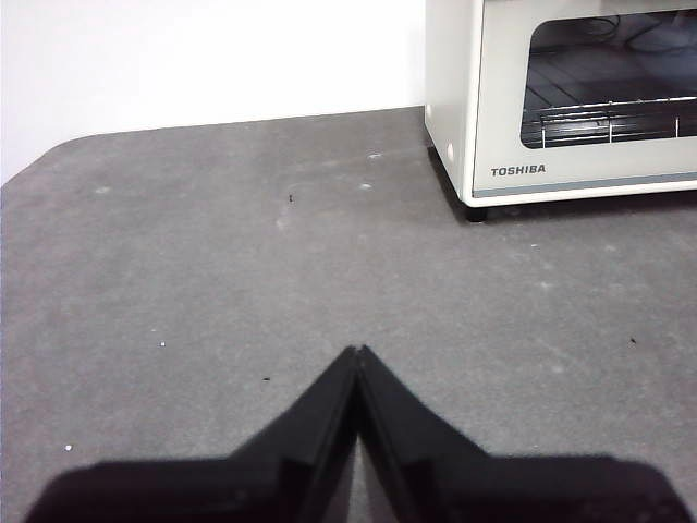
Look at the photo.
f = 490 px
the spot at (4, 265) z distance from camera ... 42.4cm
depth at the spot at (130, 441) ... 25.9cm
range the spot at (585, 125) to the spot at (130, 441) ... 36.2cm
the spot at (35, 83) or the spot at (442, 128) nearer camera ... The spot at (442, 128)
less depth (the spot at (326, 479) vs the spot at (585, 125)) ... The spot at (326, 479)
